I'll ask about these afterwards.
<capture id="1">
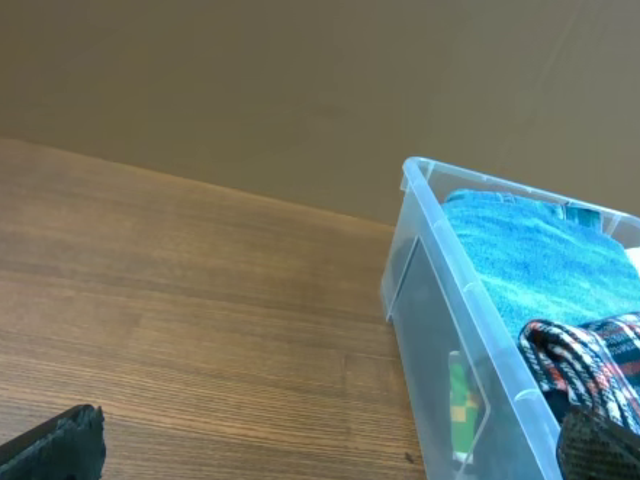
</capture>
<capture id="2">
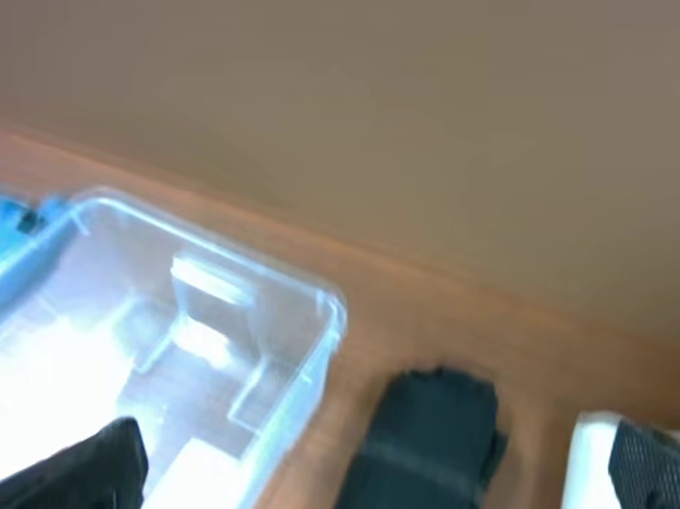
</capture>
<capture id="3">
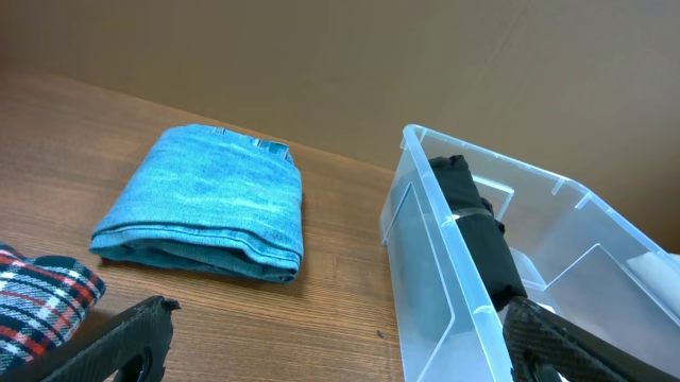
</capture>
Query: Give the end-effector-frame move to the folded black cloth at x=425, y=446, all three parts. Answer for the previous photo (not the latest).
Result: right by 2.8cm, down by 24.3cm and forward by 24.3cm
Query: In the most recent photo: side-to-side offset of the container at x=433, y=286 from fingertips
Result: right by 6.9cm
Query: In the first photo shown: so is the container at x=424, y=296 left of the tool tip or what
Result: no
